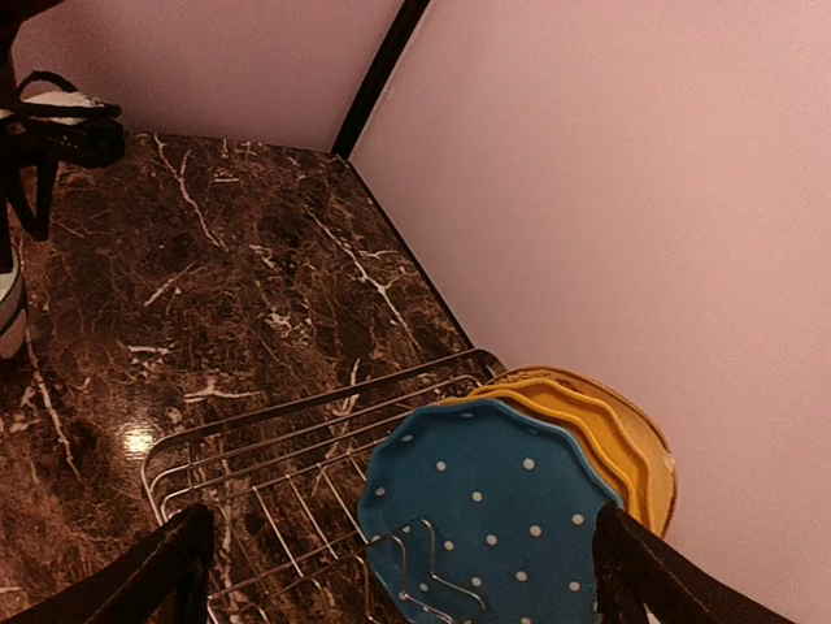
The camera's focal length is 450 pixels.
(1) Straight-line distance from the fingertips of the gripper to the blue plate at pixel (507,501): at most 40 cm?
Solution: yes
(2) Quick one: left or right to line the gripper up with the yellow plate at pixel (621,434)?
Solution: right
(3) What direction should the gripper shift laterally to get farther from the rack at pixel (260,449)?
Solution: right
